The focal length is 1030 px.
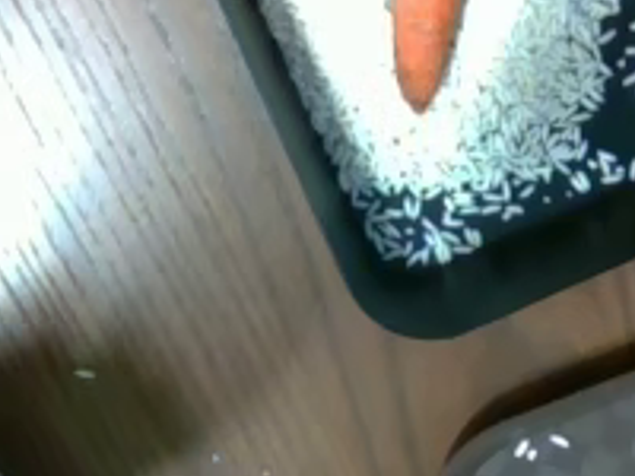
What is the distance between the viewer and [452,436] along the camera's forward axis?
34.3 centimetres

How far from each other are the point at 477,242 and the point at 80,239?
124mm

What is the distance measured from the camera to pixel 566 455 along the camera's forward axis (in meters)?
0.34

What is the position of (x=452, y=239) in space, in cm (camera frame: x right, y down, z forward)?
(4.3, 0.1, 32.5)

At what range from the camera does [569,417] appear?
0.34 m

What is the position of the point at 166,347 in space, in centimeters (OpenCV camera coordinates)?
(-4.9, 3.6, 33.4)

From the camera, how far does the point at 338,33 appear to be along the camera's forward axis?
0.31 m

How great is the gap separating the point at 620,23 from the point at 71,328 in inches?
7.63

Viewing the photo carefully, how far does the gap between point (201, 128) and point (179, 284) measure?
50mm

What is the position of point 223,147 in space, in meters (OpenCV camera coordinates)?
(-0.028, -0.027, 0.321)

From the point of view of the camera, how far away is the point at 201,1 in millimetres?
311

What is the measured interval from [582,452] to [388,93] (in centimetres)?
13.8

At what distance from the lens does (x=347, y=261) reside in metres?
0.32

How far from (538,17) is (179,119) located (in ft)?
0.36

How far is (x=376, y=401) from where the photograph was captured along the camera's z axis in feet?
1.11

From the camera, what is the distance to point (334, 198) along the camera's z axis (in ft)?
1.05

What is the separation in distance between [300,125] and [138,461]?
0.12 meters

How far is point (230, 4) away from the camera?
0.30m
